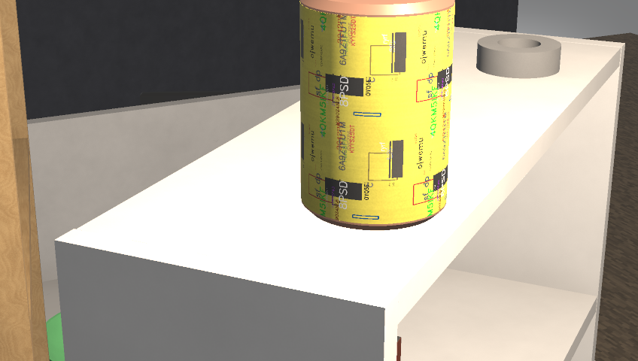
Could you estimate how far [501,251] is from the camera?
0.999 meters

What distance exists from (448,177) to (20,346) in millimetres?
306

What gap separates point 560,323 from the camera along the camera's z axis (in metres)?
0.925

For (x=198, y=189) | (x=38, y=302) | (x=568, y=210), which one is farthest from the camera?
(x=38, y=302)

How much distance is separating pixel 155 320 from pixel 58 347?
2.789 feet

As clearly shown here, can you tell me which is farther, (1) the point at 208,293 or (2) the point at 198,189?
(2) the point at 198,189

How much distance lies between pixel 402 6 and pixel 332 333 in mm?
150

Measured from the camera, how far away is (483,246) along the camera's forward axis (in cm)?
100.5

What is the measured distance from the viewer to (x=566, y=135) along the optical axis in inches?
36.97

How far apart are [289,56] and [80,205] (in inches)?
123.46

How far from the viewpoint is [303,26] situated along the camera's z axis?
0.525 meters

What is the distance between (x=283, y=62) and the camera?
460.4 centimetres

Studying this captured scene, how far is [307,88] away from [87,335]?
0.521ft

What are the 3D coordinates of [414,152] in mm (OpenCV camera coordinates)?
(45, -13, 525)

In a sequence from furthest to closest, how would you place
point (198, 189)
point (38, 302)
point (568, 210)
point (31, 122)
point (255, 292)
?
point (31, 122)
point (38, 302)
point (568, 210)
point (198, 189)
point (255, 292)

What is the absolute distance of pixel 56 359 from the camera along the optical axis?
130.1cm

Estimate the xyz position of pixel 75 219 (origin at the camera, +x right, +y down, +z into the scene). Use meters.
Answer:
(-0.338, 0.054, 1.544)

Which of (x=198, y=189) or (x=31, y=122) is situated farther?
(x=31, y=122)

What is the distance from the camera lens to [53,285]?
1541mm

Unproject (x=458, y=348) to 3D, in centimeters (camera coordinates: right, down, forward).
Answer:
(11.1, 13.4, 88.5)

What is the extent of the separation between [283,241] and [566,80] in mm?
351

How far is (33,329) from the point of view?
1201 mm

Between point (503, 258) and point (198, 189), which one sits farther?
point (503, 258)
